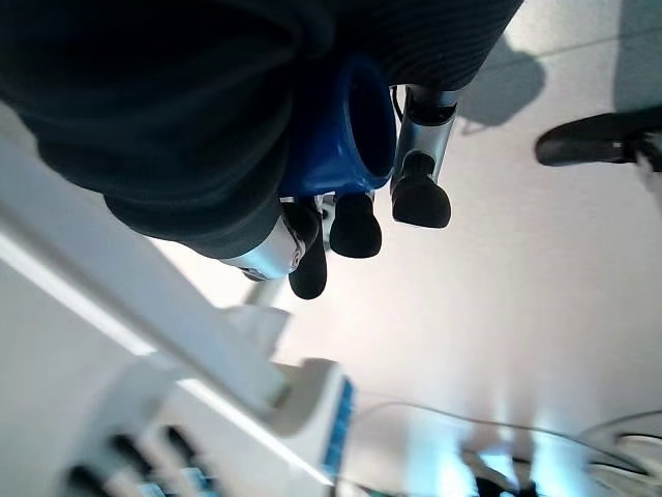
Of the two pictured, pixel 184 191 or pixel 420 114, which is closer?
pixel 184 191

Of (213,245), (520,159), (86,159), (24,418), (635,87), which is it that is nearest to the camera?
(86,159)

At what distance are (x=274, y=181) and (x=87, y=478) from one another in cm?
22.6

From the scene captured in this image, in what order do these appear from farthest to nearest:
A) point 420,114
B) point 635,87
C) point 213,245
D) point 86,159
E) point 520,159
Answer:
point 520,159 > point 635,87 > point 420,114 > point 213,245 > point 86,159

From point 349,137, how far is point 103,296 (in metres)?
0.18

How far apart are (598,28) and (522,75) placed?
0.09 m

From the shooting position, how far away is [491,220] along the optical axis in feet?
2.14

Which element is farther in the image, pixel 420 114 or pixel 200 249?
pixel 420 114

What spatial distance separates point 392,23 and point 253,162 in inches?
2.13

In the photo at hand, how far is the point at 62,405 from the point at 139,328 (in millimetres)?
56

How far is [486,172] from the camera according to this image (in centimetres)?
59.1

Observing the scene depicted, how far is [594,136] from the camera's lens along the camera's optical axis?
18.72 inches

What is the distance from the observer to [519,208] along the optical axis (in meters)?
0.62

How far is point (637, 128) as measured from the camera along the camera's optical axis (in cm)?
44.9

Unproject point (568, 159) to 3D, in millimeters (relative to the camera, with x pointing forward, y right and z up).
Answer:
(510, 394, 163)

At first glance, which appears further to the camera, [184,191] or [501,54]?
[501,54]

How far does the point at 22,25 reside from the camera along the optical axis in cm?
3.8

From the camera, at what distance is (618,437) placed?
1027 millimetres

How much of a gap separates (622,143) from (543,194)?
140 mm

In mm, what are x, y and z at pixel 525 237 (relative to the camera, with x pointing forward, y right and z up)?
(657, 422, 54)

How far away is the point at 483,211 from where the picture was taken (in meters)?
0.65

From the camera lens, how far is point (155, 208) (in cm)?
6.4

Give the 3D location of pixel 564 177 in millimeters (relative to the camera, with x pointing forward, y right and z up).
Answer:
(557, 423, 148)
